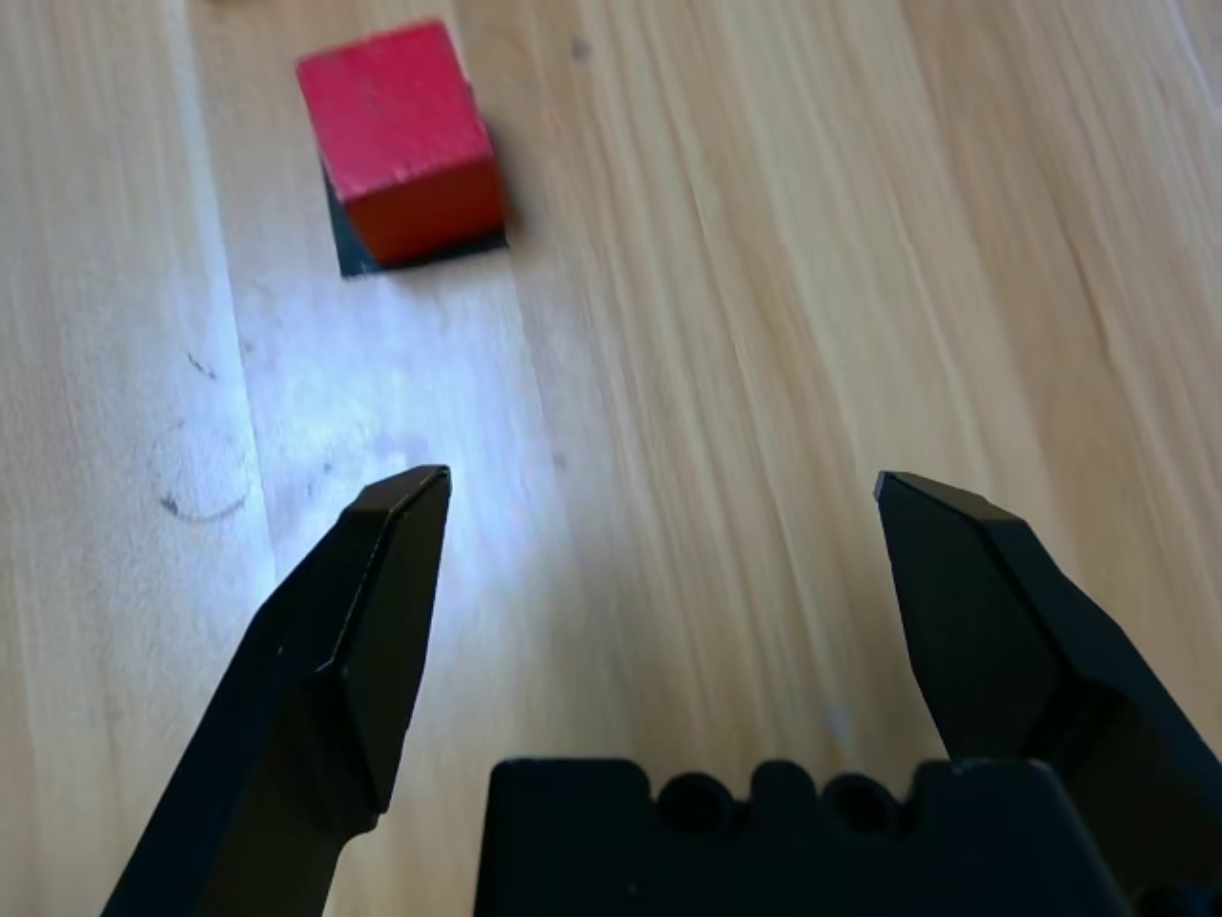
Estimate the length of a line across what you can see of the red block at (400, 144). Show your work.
True span ≈ 3.9 cm
Edges: (327, 168), (480, 119)
Apparent span = sqrt((480 - 327)^2 + (168 - 119)^2) = 161 px
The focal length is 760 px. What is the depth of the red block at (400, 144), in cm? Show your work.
Depth = focal length * true span / apparent span = 760 * 3.9 / 161 = 18.4 cm
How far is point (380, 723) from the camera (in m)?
0.090
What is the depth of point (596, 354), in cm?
21.5
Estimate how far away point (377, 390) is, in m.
0.211
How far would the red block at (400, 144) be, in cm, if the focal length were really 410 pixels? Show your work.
Depth = focal length * true span / apparent span = 410 * 3.9 / 161 = 9.9 cm
